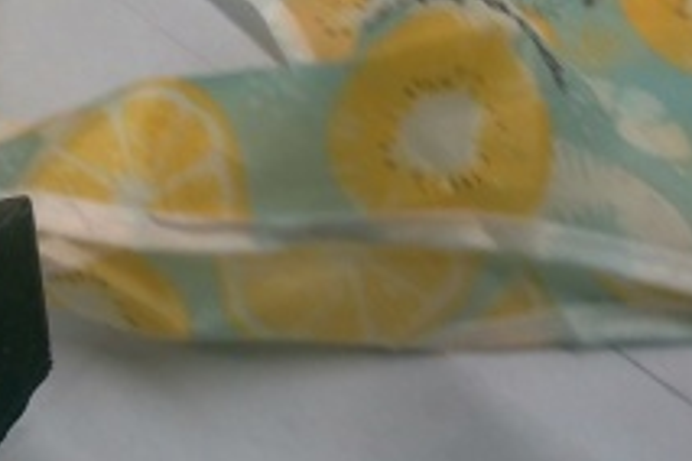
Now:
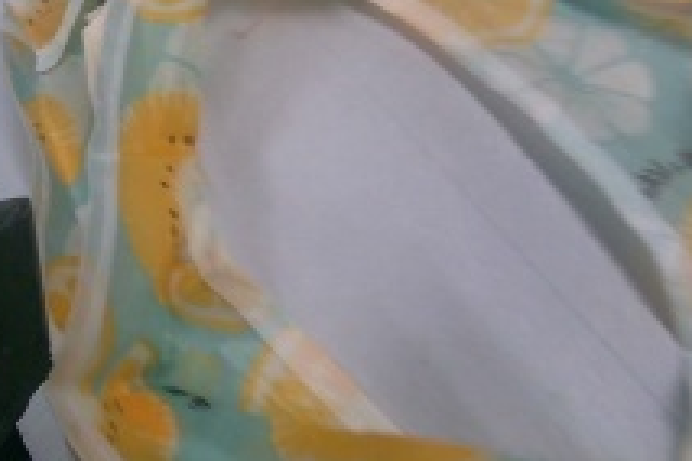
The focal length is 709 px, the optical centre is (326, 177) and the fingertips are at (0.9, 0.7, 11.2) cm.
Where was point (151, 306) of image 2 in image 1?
out of view
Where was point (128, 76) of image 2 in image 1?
out of view
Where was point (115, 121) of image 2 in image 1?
out of view
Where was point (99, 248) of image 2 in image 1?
out of view
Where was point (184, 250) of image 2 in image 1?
out of view
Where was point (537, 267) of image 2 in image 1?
[186, 44]
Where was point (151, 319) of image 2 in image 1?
out of view
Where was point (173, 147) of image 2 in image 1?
out of view
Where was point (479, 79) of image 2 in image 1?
out of view
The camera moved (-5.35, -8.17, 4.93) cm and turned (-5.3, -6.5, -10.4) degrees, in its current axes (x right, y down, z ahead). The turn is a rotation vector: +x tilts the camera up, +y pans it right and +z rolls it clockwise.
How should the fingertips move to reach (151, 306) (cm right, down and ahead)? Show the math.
Match in image 1: out of view, so can't triangulate
Depth by eye ≈ 13.9 cm
Right of the camera = (x − centre x) × depth ÷ focal length = (151 − 326) × 13.9 ÷ 709 = -3.4 cm
Down from the camera = (y − centre y) × depth ÷ focal length = (306 − 177) × 13.9 ÷ 709 = 2.5 cm
From the fingertips = (right, down, depth) − fingertips = (-3.4, 2.5, 13.9) − (0.9, 0.7, 11.2) = (-4.3, 1.8, 2.7) cm
Between the fingers? no
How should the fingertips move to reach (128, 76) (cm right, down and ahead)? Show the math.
Match in image 1: out of view, so can't triangulate
Depth by eye ≈ 14.4 cm
Right of the camera = (x − centre x) × depth ÷ focal length = (128 − 326) × 14.4 ÷ 709 = -4.0 cm
Down from the camera = (y − centre y) × depth ÷ focal length = (76 − 177) × 14.4 ÷ 709 = -2.1 cm
From the fingertips = (right, down, depth) − fingertips = (-4.0, -2.1, 14.4) − (0.9, 0.7, 11.2) = (-4.9, -2.8, 3.2) cm
Between the fingers? no
